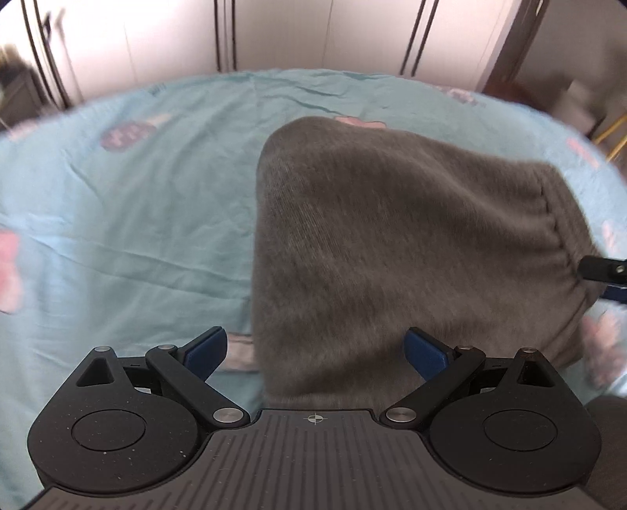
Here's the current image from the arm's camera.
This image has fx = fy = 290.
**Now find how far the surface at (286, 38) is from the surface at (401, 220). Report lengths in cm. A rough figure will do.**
130

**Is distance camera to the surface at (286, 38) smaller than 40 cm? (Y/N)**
N

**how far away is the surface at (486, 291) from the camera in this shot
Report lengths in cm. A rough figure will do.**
20

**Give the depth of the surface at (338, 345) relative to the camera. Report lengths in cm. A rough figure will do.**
17

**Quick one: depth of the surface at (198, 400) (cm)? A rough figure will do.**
7

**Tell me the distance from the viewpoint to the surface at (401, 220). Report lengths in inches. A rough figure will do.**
8

